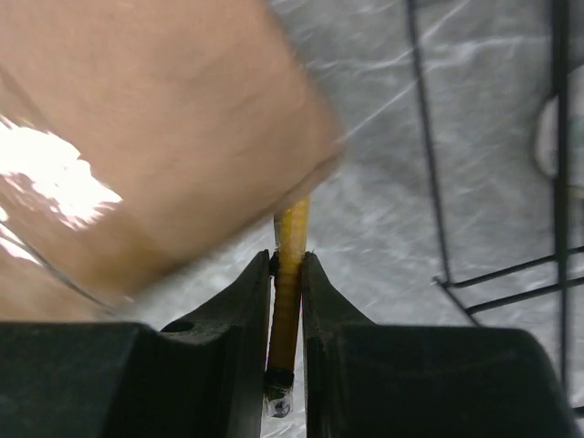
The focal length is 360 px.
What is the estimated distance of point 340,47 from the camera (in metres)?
0.25

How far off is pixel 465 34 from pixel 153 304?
0.33m

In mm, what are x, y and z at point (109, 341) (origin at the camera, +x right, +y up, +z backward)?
(-18, -12, -33)

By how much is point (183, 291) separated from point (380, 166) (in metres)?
0.20

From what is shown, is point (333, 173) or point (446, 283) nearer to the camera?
point (333, 173)

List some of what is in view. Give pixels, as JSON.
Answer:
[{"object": "box", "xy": [138, 137]}]

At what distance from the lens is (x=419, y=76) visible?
0.26 m

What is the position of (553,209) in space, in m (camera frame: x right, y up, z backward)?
(0.212, 0.006, -0.296)

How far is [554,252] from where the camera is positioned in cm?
31.1

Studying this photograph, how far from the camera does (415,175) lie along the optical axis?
11.13 inches

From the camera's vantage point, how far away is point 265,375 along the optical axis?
0.375 ft

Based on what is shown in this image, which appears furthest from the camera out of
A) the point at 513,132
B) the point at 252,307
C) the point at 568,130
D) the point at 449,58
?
the point at 513,132

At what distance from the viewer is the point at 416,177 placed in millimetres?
283

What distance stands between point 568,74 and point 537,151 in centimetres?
5.3

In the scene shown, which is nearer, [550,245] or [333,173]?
[333,173]

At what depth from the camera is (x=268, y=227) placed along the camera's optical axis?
296 mm

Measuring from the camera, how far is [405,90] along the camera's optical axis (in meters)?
0.26

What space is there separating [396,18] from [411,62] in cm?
3.1
